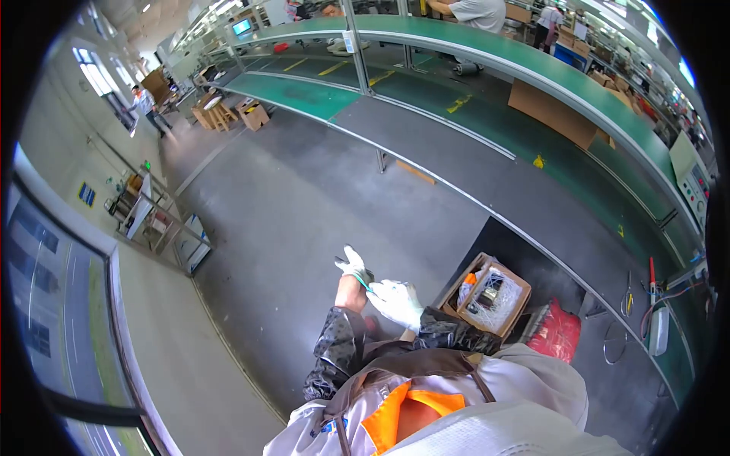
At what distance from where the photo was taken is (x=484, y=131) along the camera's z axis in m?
0.932

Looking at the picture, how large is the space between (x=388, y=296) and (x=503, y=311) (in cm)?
79.5

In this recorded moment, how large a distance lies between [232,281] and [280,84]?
1680mm

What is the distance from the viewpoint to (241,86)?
6.100ft

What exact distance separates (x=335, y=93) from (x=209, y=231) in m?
1.709

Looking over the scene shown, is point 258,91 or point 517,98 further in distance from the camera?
point 258,91

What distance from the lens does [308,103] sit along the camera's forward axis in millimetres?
1296

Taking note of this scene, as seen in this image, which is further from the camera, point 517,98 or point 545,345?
point 517,98

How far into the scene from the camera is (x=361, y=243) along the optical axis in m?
1.528

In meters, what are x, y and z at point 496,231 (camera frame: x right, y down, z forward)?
(0.894, -0.007, 1.453)

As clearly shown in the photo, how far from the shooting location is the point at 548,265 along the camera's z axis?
1.237 metres

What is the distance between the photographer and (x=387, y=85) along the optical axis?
47.99 inches

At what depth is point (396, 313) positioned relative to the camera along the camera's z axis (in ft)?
1.467

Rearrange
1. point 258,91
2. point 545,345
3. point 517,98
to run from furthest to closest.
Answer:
point 258,91, point 517,98, point 545,345

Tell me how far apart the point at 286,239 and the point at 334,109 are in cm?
97.0

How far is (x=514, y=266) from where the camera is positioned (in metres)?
1.484

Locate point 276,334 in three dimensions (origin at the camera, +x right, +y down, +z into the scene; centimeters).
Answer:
(-63.2, 71.3, 143.2)

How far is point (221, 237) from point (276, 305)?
2.821 ft

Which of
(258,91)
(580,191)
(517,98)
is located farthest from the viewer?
(258,91)

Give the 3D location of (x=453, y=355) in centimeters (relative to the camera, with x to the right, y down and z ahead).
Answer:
(11.7, 16.6, 26.9)

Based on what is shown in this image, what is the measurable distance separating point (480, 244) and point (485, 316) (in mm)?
651

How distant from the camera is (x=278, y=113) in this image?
8.229 feet
